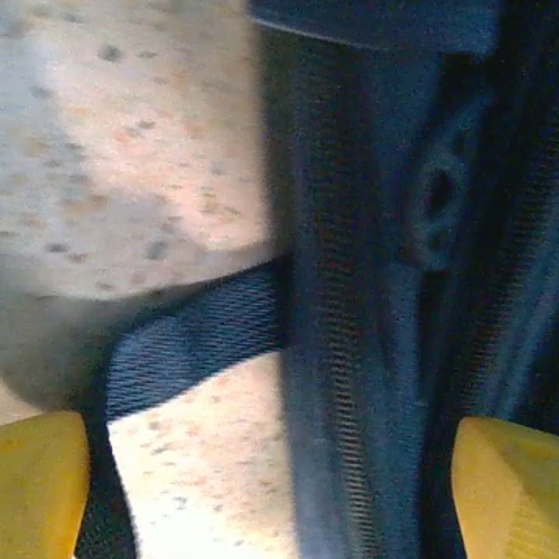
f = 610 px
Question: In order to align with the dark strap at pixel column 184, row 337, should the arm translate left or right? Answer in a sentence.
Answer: I'm going with left.

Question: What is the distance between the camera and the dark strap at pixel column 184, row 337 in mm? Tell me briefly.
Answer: 130 mm, roughly.

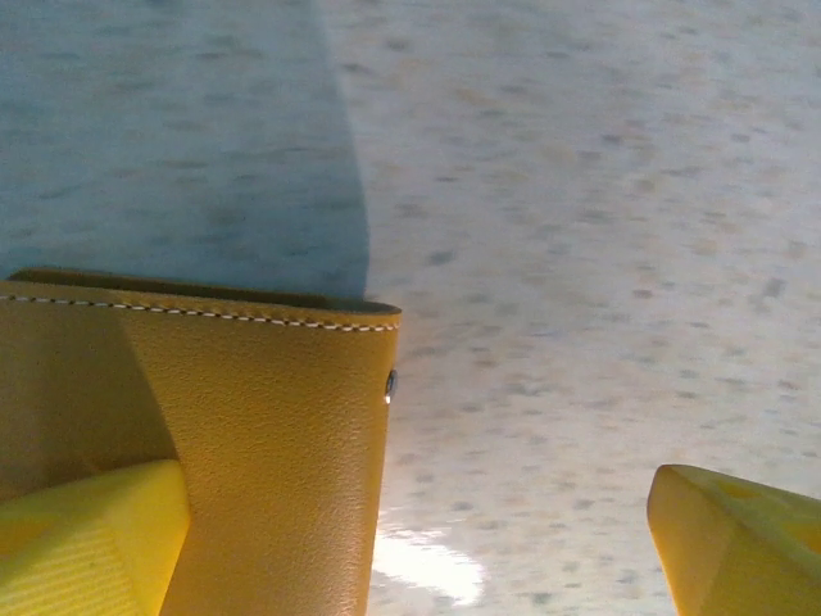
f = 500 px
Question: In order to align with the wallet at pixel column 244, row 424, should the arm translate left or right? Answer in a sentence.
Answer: I'm going with left.

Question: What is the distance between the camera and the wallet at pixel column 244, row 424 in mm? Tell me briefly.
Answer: 91 mm, roughly.

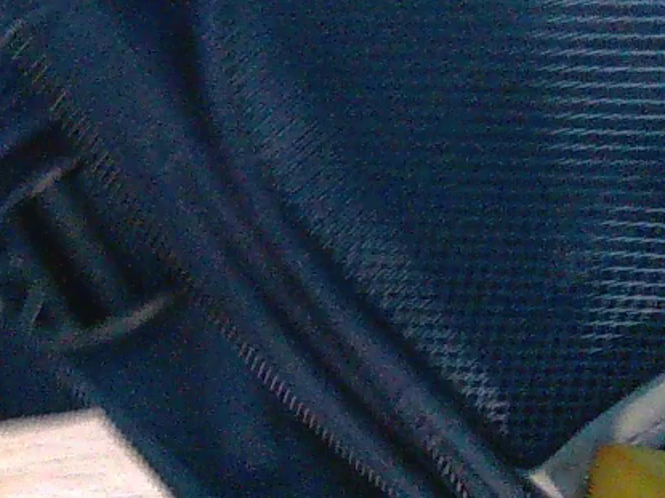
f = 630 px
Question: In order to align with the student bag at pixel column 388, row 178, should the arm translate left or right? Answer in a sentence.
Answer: I'm going with right.

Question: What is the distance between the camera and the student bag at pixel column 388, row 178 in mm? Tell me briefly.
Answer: 96 mm, roughly.

